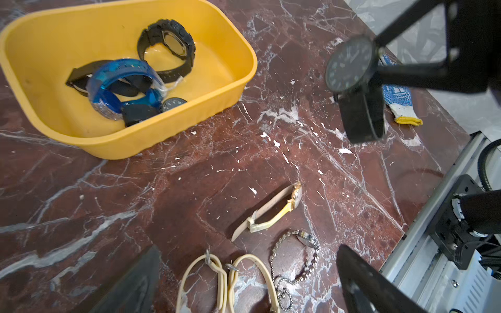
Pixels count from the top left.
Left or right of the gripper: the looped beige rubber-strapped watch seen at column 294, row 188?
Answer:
right
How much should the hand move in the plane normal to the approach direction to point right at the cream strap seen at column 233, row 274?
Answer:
1.6 centimeters left, 9.9 centimeters down
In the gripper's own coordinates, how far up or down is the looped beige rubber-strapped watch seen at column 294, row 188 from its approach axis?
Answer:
5.2 centimeters down
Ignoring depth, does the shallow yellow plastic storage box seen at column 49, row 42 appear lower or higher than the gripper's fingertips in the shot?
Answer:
higher
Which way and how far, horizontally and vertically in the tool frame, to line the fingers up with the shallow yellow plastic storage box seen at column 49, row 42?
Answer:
22.3 centimeters left, 10.6 centimeters up
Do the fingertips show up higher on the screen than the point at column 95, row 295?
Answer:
yes
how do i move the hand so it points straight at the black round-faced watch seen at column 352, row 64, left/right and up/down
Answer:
7.7 centimeters right, 8.6 centimeters up
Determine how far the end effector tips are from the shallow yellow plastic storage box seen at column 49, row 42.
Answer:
29.7 centimeters
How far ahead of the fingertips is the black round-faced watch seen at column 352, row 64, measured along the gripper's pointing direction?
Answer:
8.4 centimeters
